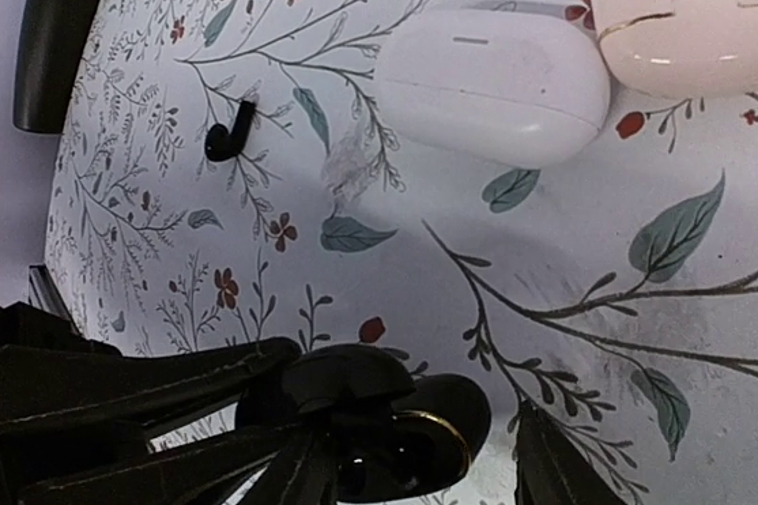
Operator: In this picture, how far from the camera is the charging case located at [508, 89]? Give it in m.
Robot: Looks like 0.104 m.
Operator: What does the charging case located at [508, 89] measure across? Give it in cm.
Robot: It measures about 3.7 cm.
